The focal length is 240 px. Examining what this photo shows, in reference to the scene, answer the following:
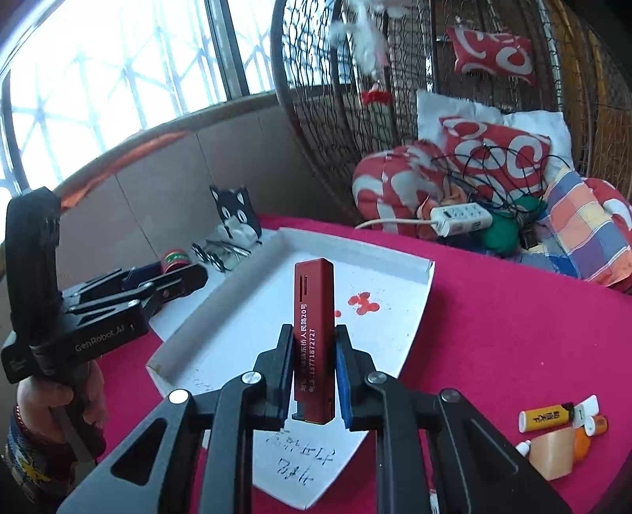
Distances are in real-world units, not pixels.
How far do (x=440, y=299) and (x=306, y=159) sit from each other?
0.334 m

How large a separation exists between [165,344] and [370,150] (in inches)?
24.86

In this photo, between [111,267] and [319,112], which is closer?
[111,267]

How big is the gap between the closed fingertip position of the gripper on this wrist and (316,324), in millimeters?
32

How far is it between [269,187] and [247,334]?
0.449 meters

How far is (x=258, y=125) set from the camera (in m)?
0.546

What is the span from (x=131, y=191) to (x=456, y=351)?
0.553m

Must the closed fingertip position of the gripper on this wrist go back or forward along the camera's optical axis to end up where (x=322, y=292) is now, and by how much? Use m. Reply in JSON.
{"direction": "back", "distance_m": 0.026}

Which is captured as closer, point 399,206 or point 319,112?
point 399,206

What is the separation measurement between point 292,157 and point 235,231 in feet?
1.233

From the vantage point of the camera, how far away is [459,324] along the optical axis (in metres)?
0.246

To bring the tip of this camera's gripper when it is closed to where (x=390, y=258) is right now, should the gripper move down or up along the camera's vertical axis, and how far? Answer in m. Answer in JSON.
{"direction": "up", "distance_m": 0.047}

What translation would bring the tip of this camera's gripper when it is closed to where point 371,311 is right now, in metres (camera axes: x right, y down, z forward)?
(0.069, 0.019, 0.161)

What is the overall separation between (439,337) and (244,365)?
0.228 meters

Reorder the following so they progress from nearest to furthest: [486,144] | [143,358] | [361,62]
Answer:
[143,358] → [361,62] → [486,144]

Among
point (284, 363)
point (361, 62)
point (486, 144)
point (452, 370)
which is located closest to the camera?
point (284, 363)

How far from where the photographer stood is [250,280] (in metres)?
0.364

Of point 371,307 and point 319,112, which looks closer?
point 371,307

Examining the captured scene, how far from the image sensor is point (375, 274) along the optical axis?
0.335 meters

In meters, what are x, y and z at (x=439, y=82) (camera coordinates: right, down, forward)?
(0.439, -0.642, 0.578)

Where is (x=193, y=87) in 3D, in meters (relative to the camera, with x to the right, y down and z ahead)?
(-0.368, -0.550, 0.526)

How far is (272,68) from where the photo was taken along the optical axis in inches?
14.07

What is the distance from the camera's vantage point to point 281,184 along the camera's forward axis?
664 mm

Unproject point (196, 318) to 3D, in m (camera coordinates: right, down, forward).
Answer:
(-0.156, 0.069, 0.294)

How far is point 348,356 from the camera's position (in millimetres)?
86

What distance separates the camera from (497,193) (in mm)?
505

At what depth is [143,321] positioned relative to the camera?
0.333ft
